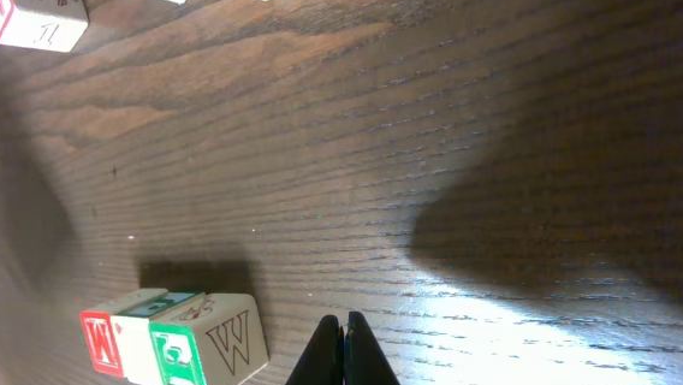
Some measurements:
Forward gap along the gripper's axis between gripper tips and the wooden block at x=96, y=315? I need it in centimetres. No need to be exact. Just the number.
6

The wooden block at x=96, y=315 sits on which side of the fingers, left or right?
left

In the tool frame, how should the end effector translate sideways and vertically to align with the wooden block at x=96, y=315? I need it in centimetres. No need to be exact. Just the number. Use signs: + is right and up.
[-11, -5]

